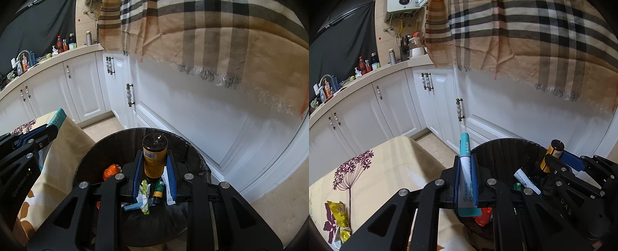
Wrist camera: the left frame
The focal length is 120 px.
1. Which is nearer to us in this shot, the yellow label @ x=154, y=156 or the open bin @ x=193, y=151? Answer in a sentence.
Between the yellow label @ x=154, y=156 and the open bin @ x=193, y=151, the one closer to the camera is the yellow label.
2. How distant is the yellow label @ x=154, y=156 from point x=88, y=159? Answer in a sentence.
A straight line from point x=88, y=159 to the yellow label @ x=154, y=156 would be 0.224 m long.
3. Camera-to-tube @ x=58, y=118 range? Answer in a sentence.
From where the picture was taken, the tube @ x=58, y=118 is about 0.119 m away.
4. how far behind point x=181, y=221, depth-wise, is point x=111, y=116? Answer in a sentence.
Along the optical axis, point x=111, y=116 is offset behind point x=181, y=221 by 1.087 m.
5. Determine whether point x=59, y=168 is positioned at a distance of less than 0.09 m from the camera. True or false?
False
